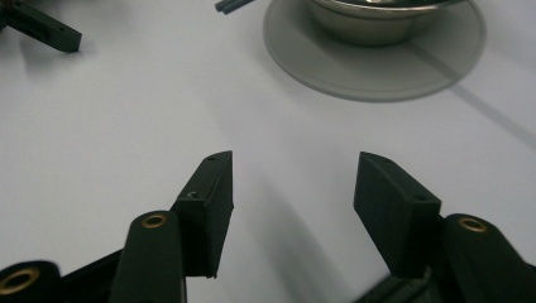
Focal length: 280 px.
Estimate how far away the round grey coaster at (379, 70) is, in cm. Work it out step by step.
Physical size ≈ 14.4 cm
Edges: (268, 51), (481, 51)
Apparent size = 481 - 268 = 213 px
Distance = focal length * physical size / apparent size = 280 * 14.4 / 213 = 18.9 cm
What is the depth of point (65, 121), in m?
0.189
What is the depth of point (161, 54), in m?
0.215
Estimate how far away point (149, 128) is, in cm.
17.9
